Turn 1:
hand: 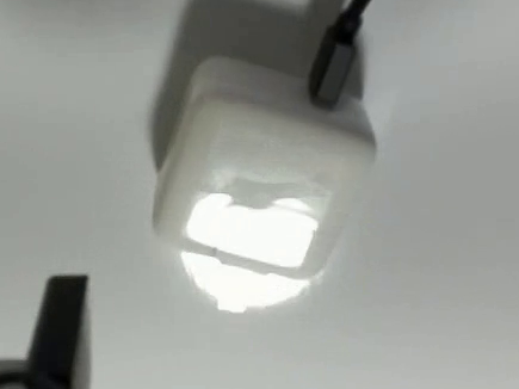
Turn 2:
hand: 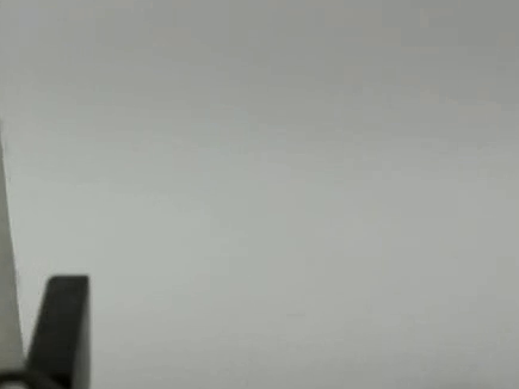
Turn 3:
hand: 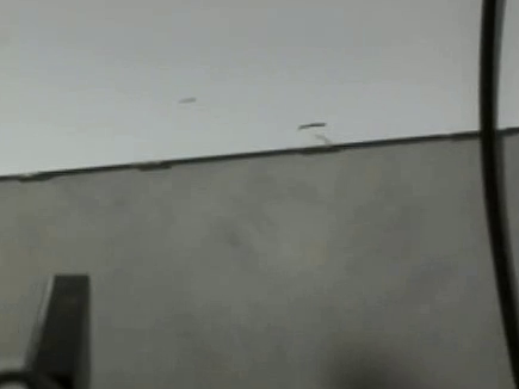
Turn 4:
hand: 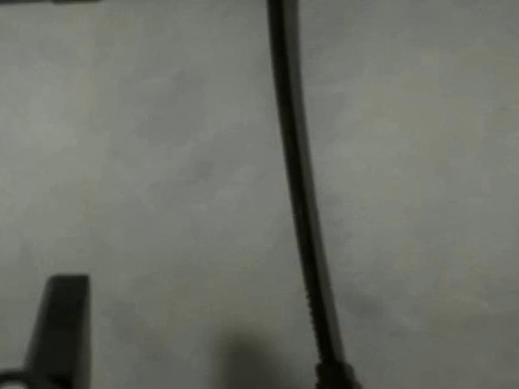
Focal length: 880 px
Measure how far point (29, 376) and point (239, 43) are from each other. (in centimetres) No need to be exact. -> 11 cm
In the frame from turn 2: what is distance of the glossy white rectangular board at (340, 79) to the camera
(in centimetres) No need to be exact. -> 29 cm
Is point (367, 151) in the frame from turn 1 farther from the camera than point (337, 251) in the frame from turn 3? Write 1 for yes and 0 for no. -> 0
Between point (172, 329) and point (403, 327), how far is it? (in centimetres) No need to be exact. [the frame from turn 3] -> 7 cm
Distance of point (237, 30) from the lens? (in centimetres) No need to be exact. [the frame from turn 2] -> 29 cm
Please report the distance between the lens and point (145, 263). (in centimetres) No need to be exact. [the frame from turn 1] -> 25 cm
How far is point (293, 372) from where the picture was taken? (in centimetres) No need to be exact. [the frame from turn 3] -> 27 cm
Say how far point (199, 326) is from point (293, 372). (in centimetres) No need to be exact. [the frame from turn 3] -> 3 cm
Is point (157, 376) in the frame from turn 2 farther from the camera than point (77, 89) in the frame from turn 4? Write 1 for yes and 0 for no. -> 1
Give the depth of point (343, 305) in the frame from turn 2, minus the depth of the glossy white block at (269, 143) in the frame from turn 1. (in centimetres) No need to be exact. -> 10 cm
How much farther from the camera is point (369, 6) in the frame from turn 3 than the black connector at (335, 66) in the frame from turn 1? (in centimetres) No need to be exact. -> 5 cm
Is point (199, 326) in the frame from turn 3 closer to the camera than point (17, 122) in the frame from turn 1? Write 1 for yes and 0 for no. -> 0
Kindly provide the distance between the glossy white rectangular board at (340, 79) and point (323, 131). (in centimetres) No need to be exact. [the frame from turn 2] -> 2 cm
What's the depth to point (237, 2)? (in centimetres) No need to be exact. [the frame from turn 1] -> 21 cm
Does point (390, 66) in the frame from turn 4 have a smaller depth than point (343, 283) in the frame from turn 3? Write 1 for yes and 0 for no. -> 1
